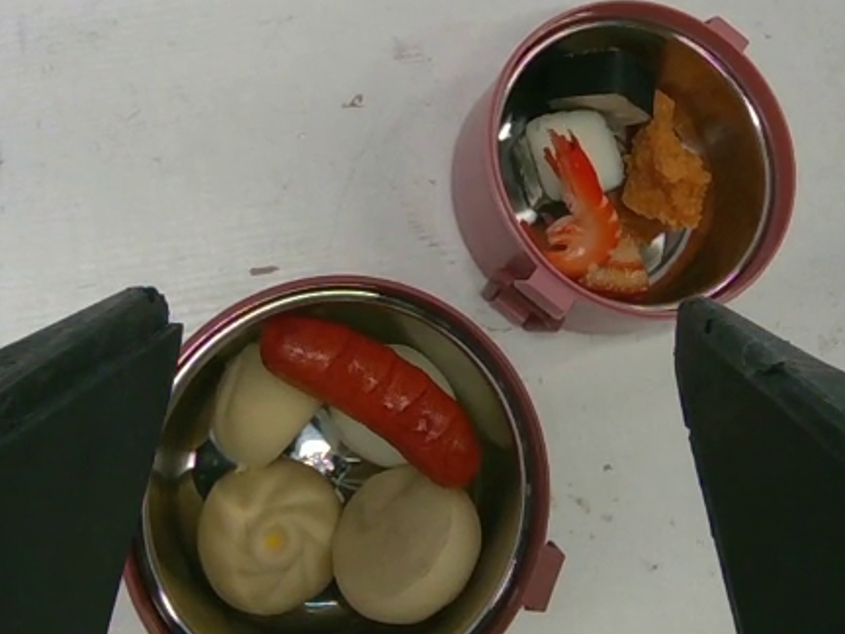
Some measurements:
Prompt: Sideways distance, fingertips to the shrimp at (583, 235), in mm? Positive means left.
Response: -65

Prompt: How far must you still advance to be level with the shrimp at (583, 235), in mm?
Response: 157

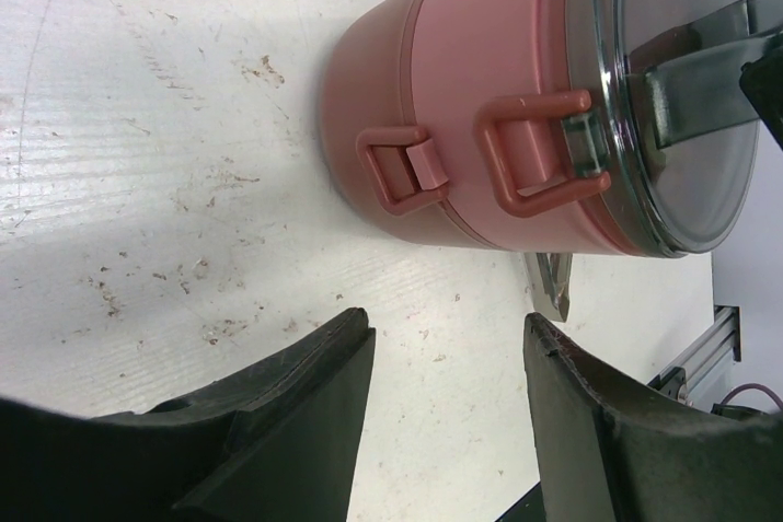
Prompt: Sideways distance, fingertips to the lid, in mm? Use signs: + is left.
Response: -65

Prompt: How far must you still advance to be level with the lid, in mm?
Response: 62

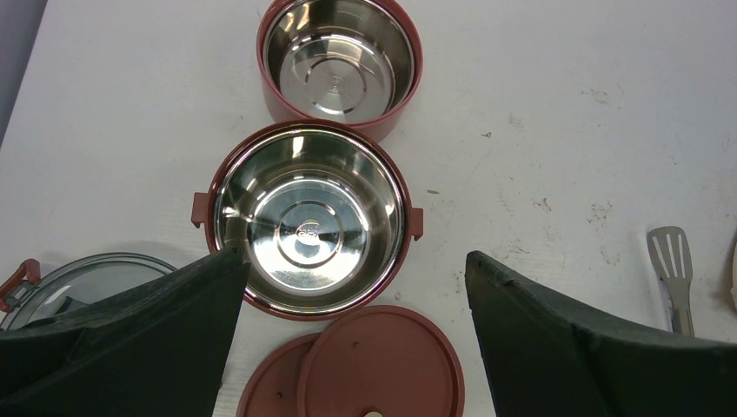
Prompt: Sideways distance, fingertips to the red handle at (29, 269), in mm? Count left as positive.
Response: 251

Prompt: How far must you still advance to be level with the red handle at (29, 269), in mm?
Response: 60

